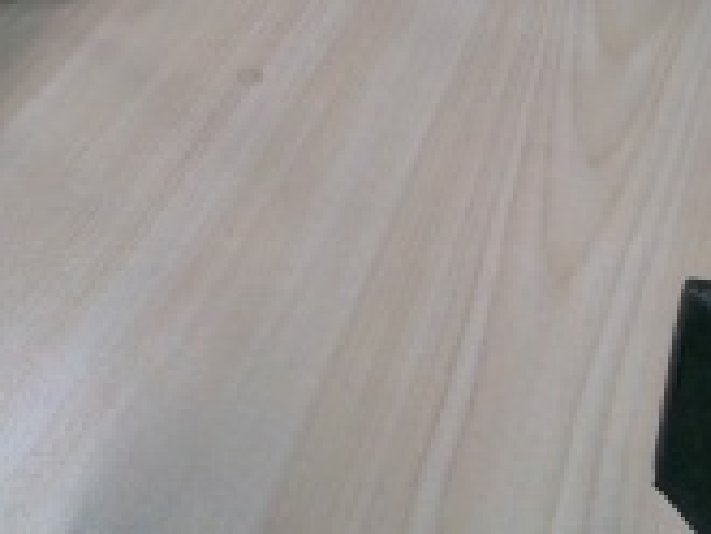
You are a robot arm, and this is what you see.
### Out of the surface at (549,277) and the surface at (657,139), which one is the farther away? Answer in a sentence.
Of the surface at (549,277) and the surface at (657,139), the more distant from the viewpoint is the surface at (657,139).

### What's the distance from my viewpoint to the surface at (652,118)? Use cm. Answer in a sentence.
In this image, the depth of the surface at (652,118) is roughly 24.3 centimeters.

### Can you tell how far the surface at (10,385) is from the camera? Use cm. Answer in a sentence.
Measured from the camera, the surface at (10,385) is 15.2 centimeters away.

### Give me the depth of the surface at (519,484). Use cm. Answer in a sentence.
Seen from the camera, the surface at (519,484) lies at a depth of 16.8 centimeters.

